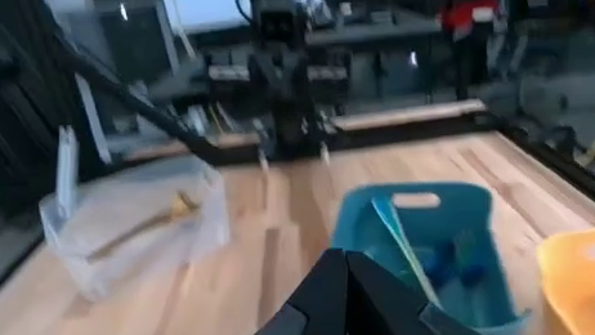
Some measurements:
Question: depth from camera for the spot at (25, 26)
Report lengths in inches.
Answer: 25 inches.

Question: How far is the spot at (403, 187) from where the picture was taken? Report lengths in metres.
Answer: 0.43 metres.

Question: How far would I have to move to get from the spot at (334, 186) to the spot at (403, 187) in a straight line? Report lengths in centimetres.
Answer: 20 centimetres.

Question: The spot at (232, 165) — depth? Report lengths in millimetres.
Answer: 742 millimetres.

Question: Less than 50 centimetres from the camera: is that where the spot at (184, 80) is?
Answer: No.

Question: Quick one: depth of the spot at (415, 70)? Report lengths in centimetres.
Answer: 386 centimetres.

